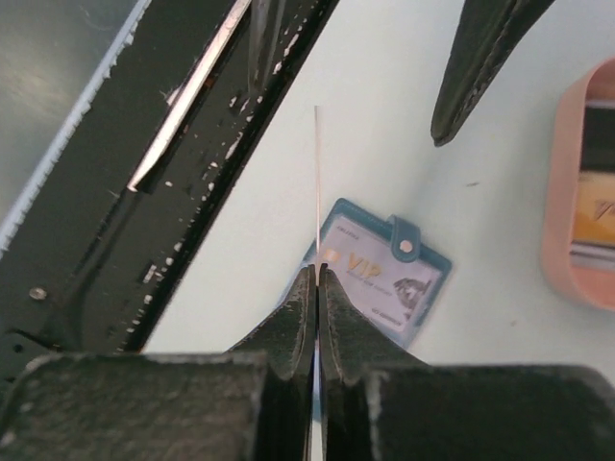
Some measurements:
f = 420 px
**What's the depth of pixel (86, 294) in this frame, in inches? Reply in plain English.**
The distance from the camera to pixel (86, 294) is 13 inches.

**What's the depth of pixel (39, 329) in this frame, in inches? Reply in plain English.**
The distance from the camera to pixel (39, 329) is 13 inches.

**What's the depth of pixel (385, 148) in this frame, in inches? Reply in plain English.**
The distance from the camera to pixel (385, 148) is 13 inches.

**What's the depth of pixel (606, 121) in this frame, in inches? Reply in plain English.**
The distance from the camera to pixel (606, 121) is 13 inches.

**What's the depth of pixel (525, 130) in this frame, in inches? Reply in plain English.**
The distance from the camera to pixel (525, 130) is 13 inches.

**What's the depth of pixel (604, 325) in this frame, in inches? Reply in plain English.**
The distance from the camera to pixel (604, 325) is 13 inches.

